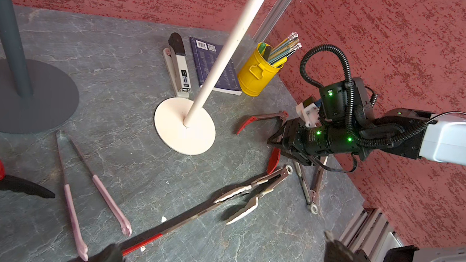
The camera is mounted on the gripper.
If you covered the left half of this photo with your hand, would most of the dark grey rack seen at (42, 102) still be visible? -> no
If the dark grey rack seen at (42, 102) is the target, which direction of camera turn would worsen the aim, right or left? -> right
